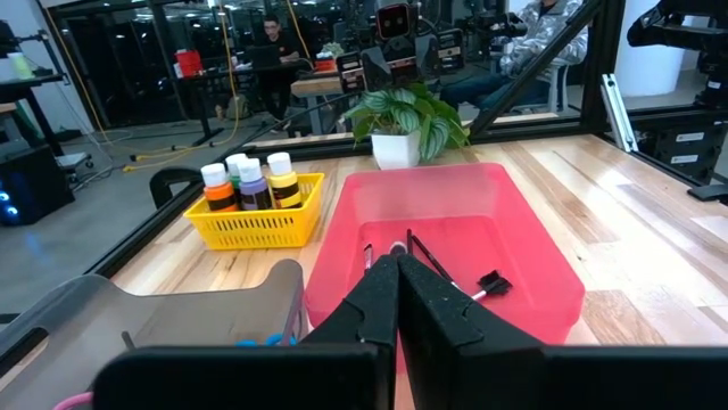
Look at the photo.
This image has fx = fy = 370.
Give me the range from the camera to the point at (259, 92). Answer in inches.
180.0 in
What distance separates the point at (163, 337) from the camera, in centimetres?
31.7 cm
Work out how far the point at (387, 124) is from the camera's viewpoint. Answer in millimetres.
615 mm
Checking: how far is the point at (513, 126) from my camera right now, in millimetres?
745 mm
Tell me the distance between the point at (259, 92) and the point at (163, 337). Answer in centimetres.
467.3 cm
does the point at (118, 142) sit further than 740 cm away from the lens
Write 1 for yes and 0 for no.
0
